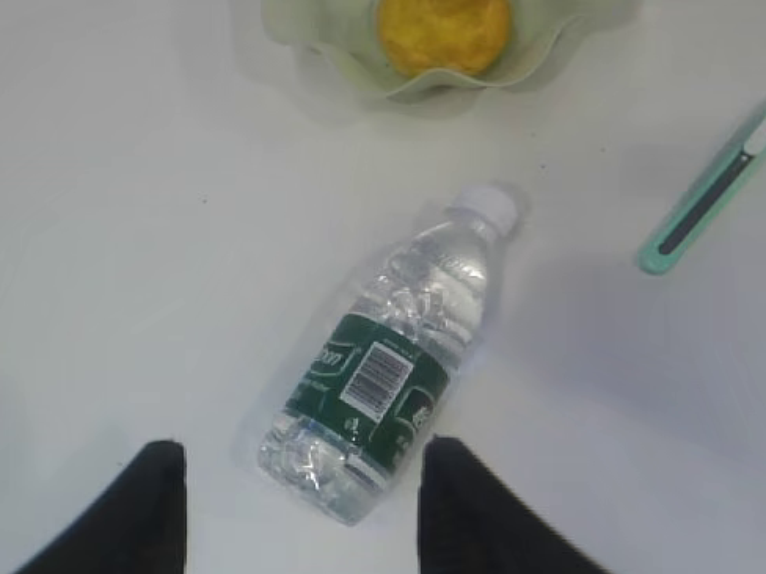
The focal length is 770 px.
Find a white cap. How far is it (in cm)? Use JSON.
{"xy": [493, 203], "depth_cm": 38.3}
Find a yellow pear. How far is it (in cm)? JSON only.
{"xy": [445, 11], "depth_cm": 41.6}
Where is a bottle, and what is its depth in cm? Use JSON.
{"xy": [371, 391], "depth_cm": 34.1}
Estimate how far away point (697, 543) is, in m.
0.344
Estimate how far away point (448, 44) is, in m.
0.424
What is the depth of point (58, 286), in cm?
46.8
